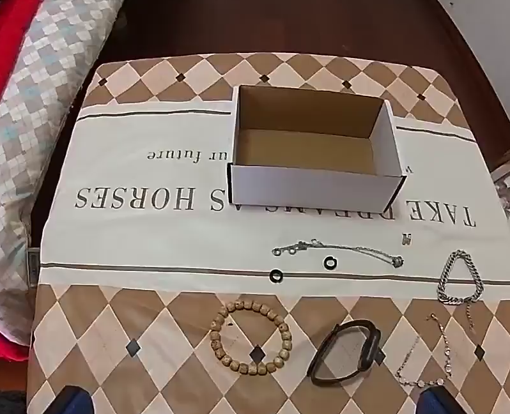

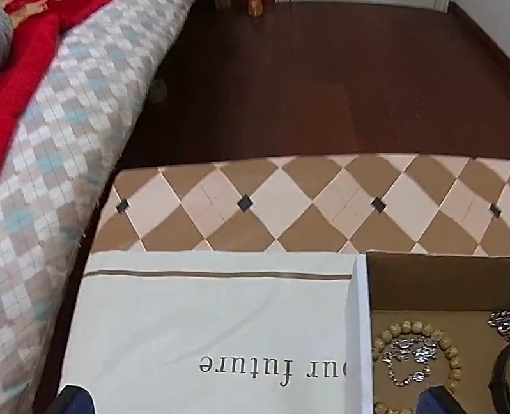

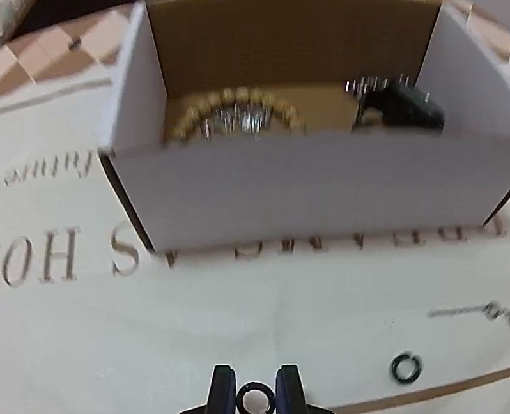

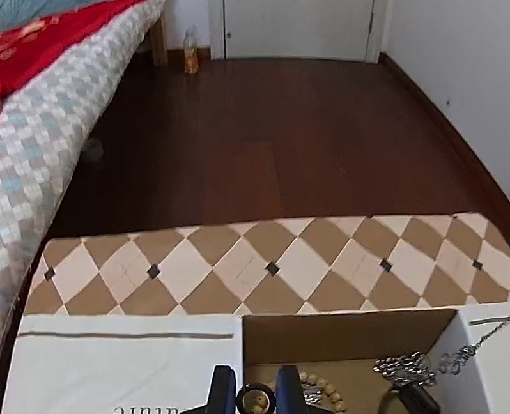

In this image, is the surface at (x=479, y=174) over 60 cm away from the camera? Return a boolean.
true
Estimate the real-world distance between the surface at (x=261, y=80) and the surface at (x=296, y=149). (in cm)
62.4 cm
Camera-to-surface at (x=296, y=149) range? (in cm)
137.3 cm
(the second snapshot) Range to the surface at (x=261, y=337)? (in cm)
27.0 cm
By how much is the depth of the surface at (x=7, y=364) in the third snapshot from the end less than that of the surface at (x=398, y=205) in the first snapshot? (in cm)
16.1 cm
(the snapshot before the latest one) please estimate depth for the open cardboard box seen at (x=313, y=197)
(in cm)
15.7 cm
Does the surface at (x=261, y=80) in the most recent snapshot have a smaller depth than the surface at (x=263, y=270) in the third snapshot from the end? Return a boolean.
false
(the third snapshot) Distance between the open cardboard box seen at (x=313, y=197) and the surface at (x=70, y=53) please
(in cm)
26.1 cm
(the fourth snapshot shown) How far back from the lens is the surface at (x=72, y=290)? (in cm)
36.6 cm
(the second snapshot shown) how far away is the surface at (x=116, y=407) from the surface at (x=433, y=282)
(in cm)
24.0 cm
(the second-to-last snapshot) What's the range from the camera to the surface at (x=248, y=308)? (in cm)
16.6 cm
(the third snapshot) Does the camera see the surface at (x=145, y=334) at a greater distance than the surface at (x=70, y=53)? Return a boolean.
false
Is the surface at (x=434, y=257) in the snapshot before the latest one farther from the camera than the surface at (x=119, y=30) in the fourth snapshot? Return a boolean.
false
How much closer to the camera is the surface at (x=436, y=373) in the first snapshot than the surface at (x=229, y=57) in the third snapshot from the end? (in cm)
114.1 cm
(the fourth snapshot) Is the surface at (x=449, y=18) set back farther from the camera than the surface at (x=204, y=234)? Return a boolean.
true
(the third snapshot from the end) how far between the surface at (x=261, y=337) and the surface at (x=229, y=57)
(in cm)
139.8 cm
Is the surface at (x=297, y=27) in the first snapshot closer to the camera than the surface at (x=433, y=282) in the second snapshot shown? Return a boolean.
false
